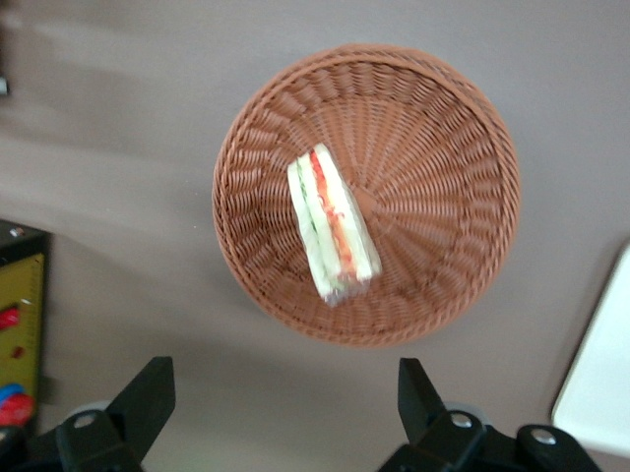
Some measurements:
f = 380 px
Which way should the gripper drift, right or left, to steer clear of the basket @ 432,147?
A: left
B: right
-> A
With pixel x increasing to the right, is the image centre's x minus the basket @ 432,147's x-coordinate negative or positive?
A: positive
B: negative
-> B
